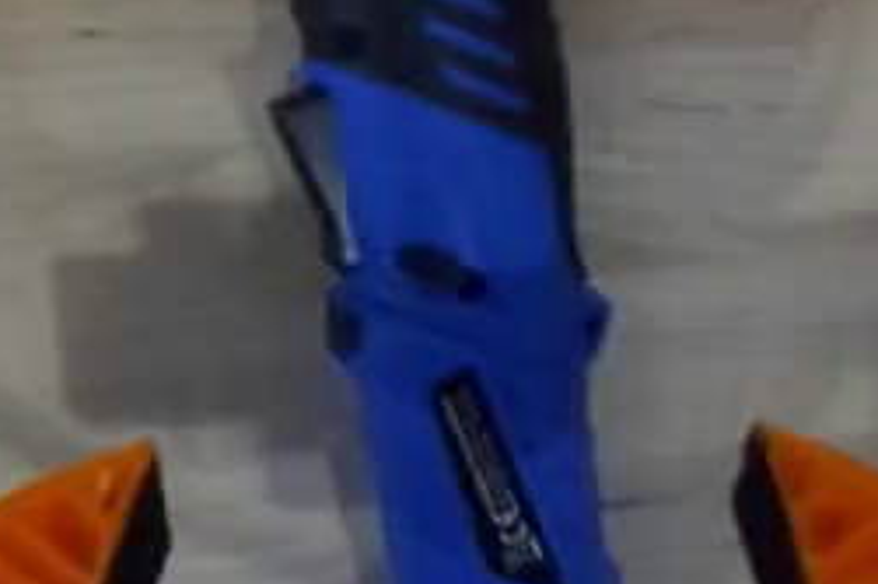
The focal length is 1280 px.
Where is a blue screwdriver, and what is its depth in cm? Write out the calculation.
Location: (421, 117)
Edge pixels: (326, 328), (584, 283)
Size in the image = √((584 − 326)² + (328 − 283)²) = 262 px
True size ≈ 5.2 cm
Depth = focal length × true size / size in the image = 1280 × 5.2 / 262 = 25.4 cm
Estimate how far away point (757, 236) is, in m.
0.29
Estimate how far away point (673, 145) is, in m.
0.28
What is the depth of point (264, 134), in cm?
26.8
